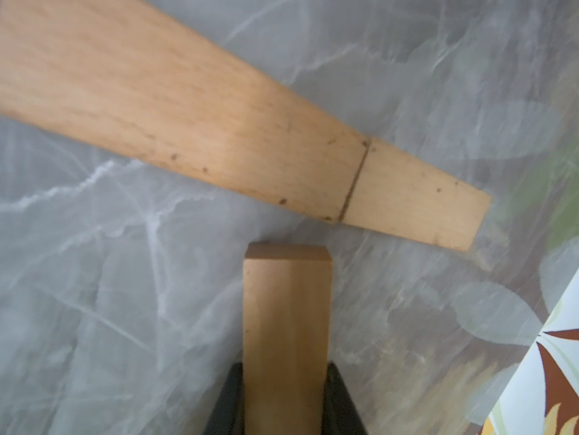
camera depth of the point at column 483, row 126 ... 125 millimeters
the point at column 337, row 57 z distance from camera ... 82 millimeters
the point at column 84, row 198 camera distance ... 62 millimeters
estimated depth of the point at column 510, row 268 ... 189 millimeters
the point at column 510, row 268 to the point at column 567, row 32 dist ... 124 millimeters
